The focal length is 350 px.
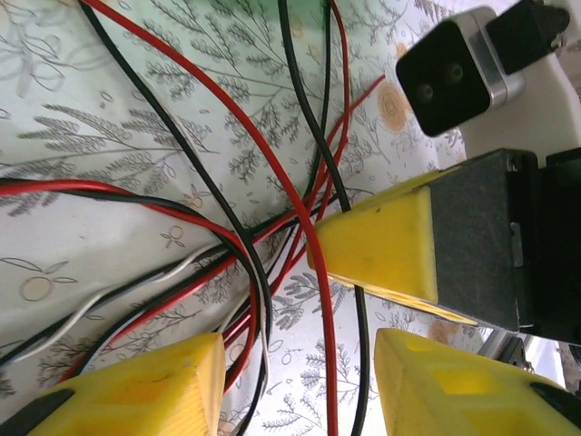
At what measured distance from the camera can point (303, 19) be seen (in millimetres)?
216

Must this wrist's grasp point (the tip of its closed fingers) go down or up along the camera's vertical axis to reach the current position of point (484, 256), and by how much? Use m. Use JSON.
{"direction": "up", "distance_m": 0.023}

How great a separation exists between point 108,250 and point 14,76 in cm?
6.5

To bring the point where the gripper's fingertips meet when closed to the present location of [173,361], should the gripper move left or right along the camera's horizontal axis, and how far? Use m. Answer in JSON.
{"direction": "left", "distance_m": 0.027}

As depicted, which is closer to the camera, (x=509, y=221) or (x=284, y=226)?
(x=509, y=221)

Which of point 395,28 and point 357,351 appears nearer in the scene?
point 357,351

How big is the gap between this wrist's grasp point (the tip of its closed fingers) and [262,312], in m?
0.071

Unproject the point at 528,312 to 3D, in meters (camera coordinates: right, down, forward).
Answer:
(0.080, 0.032, 0.120)

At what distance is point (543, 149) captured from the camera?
5.63 inches

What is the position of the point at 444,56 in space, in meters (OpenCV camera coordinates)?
(0.063, -0.068, 0.147)

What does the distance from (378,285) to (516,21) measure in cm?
11.4

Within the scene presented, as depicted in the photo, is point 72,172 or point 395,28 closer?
point 72,172

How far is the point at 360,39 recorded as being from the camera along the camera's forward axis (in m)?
0.257

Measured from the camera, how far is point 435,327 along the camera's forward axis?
30.2cm

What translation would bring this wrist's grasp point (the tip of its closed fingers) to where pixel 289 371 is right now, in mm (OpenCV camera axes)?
(-4, 47, 93)

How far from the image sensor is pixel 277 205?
0.625ft

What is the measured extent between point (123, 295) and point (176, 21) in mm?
121

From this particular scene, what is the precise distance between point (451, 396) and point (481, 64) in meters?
0.129

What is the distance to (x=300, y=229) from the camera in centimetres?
19.2

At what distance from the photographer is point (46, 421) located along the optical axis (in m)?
0.057

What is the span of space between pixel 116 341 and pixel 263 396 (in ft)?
0.262

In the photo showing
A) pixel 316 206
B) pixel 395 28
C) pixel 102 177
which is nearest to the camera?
pixel 102 177

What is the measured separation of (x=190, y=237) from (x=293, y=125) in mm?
91

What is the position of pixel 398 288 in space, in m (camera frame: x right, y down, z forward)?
(0.031, 0.020, 0.104)

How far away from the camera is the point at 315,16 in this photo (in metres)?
0.224

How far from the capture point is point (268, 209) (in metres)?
0.186

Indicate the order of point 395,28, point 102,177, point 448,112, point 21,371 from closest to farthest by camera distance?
point 21,371
point 102,177
point 448,112
point 395,28
